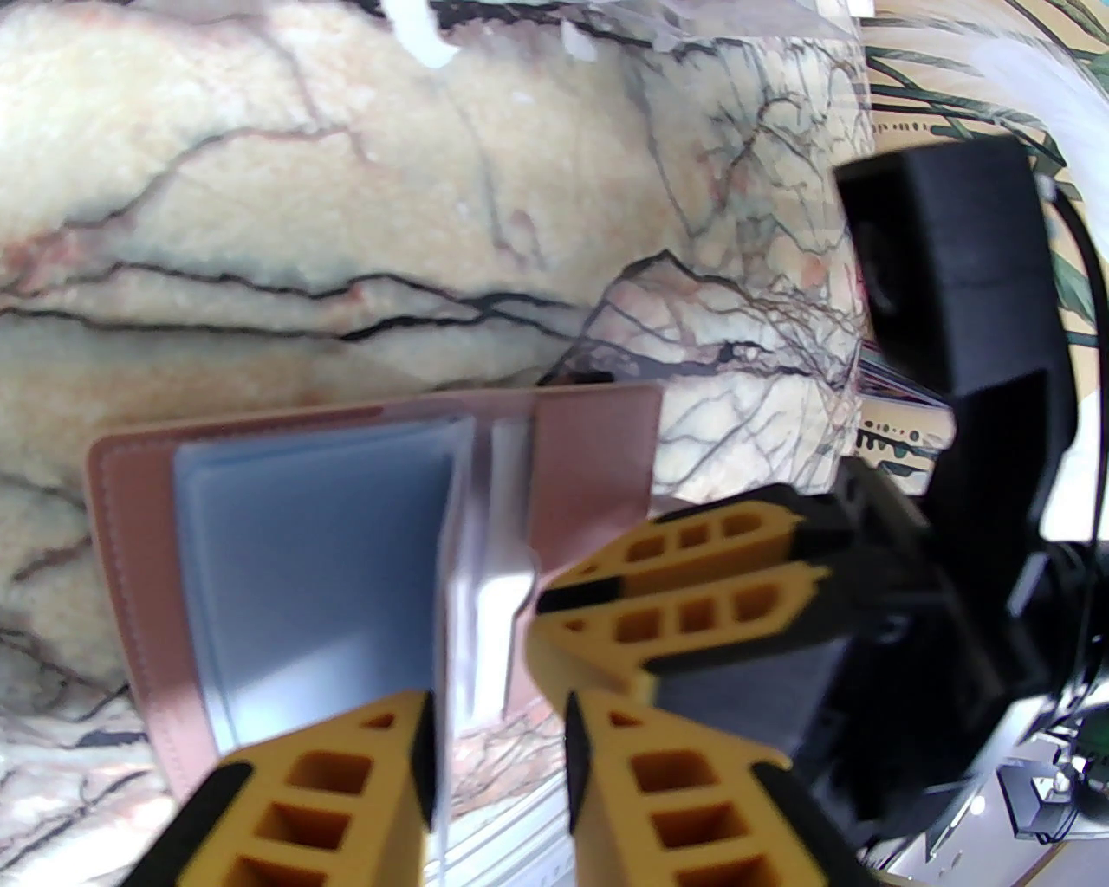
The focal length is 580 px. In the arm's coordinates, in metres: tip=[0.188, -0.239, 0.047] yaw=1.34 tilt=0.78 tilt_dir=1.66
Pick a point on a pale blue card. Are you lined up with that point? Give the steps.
Pale blue card: pixel (321, 563)
Spot straight below the gripper: (365, 617)
Gap right in the image: about -0.008 m
Gap up in the image: about 0.016 m
Image right, in the arm's axes = (cos(yaw), sin(yaw)) = (cos(1.34), sin(1.34)) = (0.229, 0.973)
Image up, in the arm's axes = (-sin(yaw), cos(yaw)) = (-0.973, 0.229)
Move = gap right * image right + gap up * image up = -0.008 * (0.229, 0.973) + 0.016 * (-0.973, 0.229) = (-0.017, -0.004) m
Goal = tip + move = (0.188, -0.239) + (-0.017, -0.004) = (0.171, -0.243) m
Distance to move = sqrt((-0.017)^2 + (-0.004)^2) = 0.017 m
Lined up (within 0.02 m)? 0.017 < 0.02, so yes
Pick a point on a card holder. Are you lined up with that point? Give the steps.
Card holder: pixel (593, 450)
Spot straight below the gripper: (365, 617)
Gap right in the image: about 0.077 m
Gap up in the image: about 0.020 m
Image right, in the arm's axes = (cos(yaw), sin(yaw)) = (cos(1.34), sin(1.34)) = (0.229, 0.973)
Image up, in the arm's axes = (-sin(yaw), cos(yaw)) = (-0.973, 0.229)
Move = gap right * image right + gap up * image up = 0.077 * (0.229, 0.973) + 0.020 * (-0.973, 0.229) = (-0.002, 0.080) m
Goal = tip + move = (0.188, -0.239) + (-0.002, 0.080) = (0.186, -0.159) m
Distance to move = sqrt((-0.002)^2 + 0.080^2) = 0.080 m
Lined up (within 0.02 m)? 0.080 >= 0.02, so no
